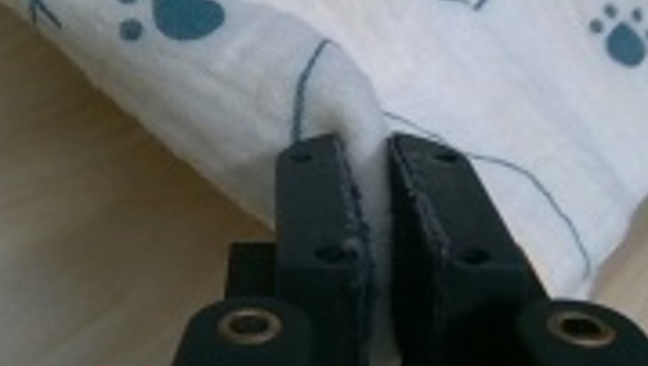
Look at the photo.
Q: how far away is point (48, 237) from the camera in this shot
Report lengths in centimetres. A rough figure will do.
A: It's 16 centimeters away.
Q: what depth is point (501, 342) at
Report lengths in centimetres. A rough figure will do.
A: Estimated at 7 centimeters.
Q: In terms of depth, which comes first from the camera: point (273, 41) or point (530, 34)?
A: It looks like point (273, 41) is nearer.
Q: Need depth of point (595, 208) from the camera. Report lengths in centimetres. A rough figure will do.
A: 16 centimeters, roughly.
